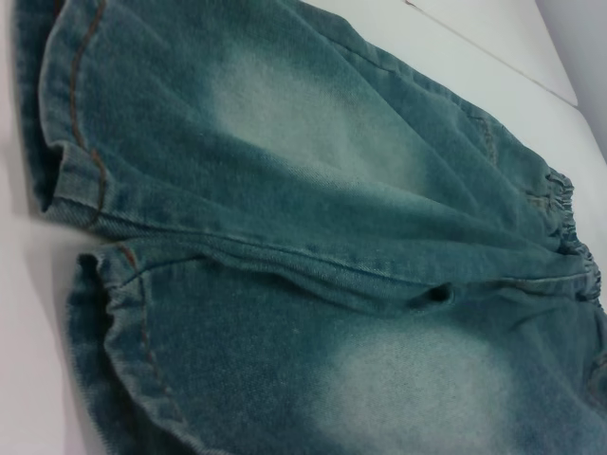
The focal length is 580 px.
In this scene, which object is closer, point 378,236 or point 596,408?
point 378,236

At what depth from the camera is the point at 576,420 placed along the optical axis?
1.268 ft

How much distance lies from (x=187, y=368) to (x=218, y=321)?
2.4 centimetres

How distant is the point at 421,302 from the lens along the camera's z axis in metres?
0.319

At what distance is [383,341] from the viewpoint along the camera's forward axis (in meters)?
0.296

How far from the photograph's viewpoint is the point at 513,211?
462 mm

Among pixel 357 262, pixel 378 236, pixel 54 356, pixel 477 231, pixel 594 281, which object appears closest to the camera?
pixel 54 356

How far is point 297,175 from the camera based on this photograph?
0.289m

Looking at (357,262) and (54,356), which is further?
(357,262)

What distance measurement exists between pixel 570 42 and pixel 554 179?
488 millimetres

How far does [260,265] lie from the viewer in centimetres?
23.9

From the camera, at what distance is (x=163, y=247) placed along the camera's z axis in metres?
0.216

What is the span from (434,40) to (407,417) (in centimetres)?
37.4

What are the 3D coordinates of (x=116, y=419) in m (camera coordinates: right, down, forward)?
(-0.058, 0.060, 0.186)

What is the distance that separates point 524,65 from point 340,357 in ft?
1.932

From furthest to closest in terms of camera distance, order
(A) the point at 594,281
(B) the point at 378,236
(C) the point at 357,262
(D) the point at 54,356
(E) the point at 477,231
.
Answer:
(A) the point at 594,281 → (E) the point at 477,231 → (B) the point at 378,236 → (C) the point at 357,262 → (D) the point at 54,356

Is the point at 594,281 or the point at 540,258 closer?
the point at 540,258

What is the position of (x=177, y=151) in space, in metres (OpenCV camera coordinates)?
(-0.051, -0.034, 0.248)

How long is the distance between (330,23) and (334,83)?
52 mm

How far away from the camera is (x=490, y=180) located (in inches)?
17.73

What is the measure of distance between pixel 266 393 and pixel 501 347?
20.4cm

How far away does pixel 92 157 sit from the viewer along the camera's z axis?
8.13 inches

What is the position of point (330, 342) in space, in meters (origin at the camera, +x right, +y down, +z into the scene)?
(0.015, 0.052, 0.269)
